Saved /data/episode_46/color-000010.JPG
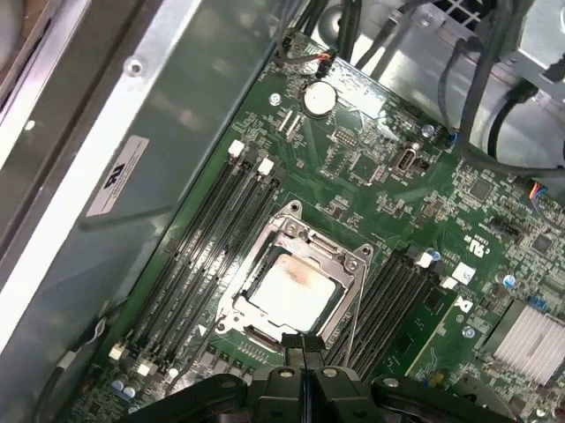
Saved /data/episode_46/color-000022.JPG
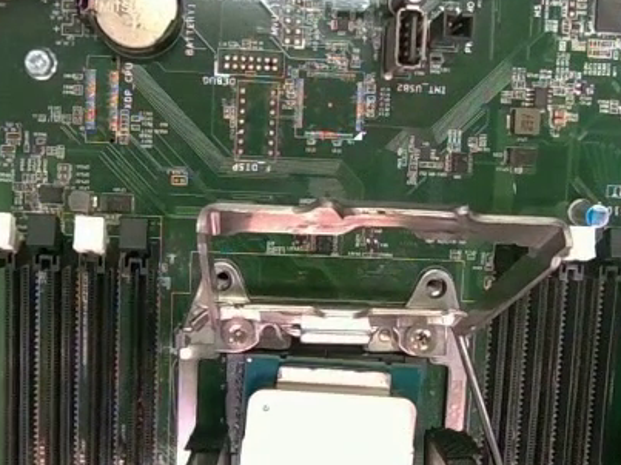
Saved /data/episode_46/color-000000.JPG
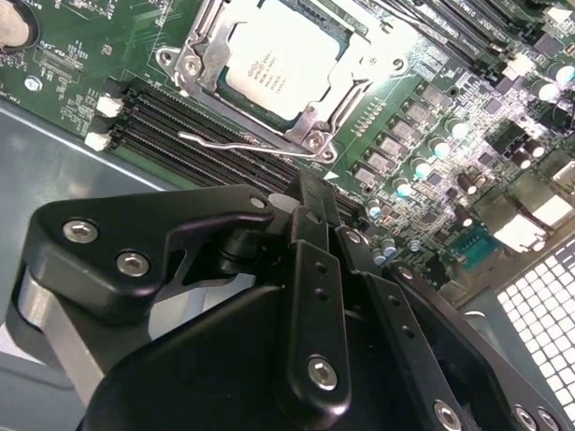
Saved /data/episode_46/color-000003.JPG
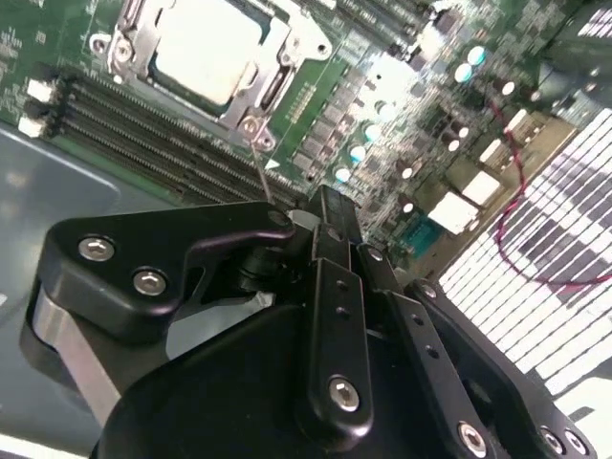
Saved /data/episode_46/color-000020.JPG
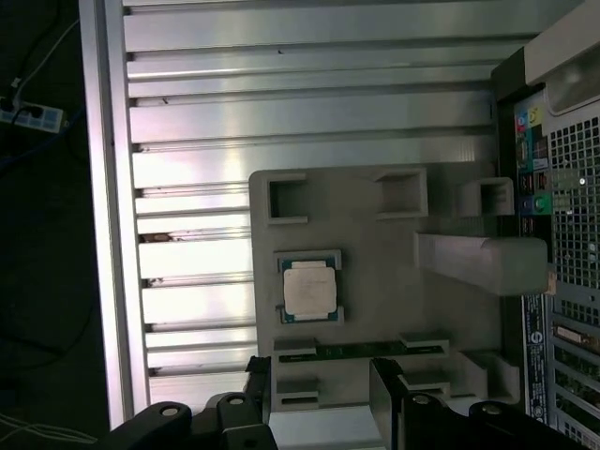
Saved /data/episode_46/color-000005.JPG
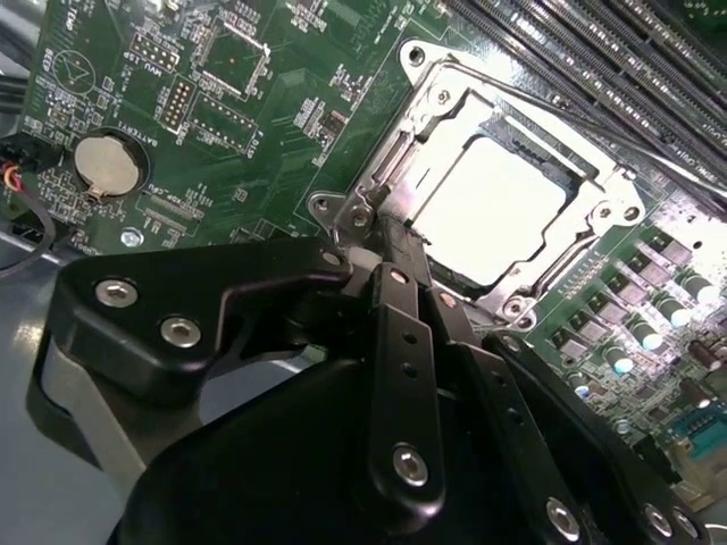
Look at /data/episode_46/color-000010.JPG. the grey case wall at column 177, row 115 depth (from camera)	136 millimeters
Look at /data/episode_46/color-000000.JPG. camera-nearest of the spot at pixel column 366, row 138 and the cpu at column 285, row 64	the cpu at column 285, row 64
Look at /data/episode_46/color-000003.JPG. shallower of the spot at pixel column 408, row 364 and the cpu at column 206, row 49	the spot at pixel column 408, row 364
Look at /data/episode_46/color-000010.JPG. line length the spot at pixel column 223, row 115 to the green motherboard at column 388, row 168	112 millimeters
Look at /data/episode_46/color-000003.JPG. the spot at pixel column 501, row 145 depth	200 millimeters
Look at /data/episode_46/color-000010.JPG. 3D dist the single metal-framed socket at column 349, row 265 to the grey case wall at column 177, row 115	145 millimeters
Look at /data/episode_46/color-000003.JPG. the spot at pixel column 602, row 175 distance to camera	153 millimeters
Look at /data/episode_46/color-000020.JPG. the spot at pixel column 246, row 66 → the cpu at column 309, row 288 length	200 millimeters
